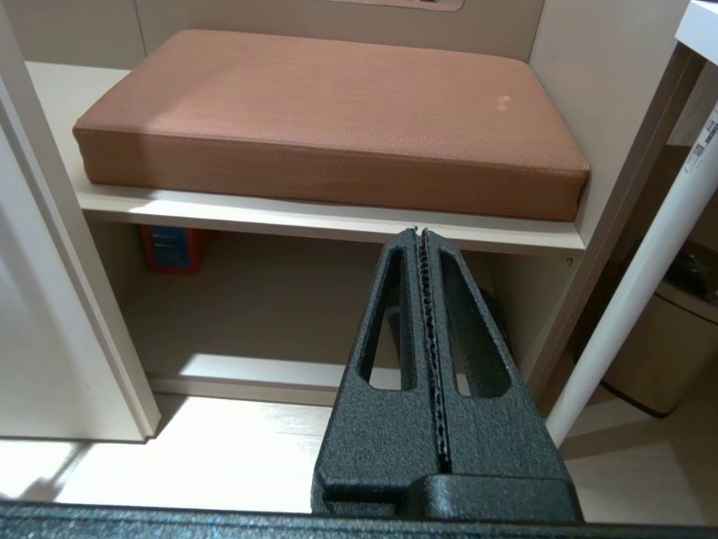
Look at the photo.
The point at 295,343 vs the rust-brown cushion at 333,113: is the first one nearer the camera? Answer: No
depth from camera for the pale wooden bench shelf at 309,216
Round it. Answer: ~66 centimeters
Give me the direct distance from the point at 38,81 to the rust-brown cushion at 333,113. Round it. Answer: ~66 centimeters
